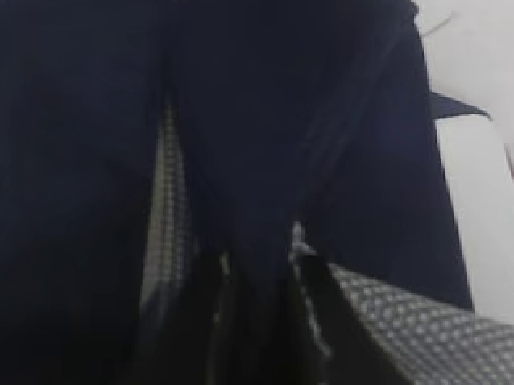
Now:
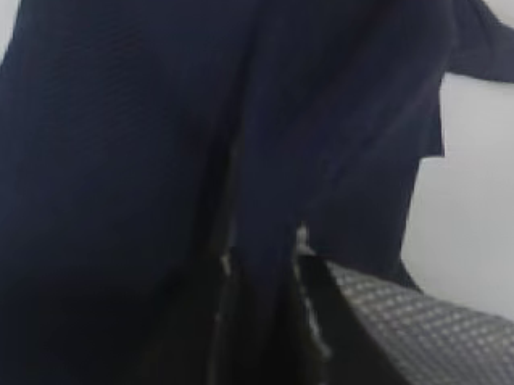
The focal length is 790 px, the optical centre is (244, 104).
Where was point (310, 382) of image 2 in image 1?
on the gripper
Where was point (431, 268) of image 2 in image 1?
hidden
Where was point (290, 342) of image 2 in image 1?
on the gripper
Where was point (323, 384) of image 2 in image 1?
on the gripper
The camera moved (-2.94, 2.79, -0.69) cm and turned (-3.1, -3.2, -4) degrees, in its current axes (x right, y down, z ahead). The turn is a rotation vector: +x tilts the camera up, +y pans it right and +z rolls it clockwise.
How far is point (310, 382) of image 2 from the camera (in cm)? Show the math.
Match in image 1: it moves with the camera, so can't triangulate
Depth by eye: about 8.2 cm
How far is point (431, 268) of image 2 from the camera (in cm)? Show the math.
Match in image 1: hidden, so can't triangulate
Depth by eye: about 30.9 cm
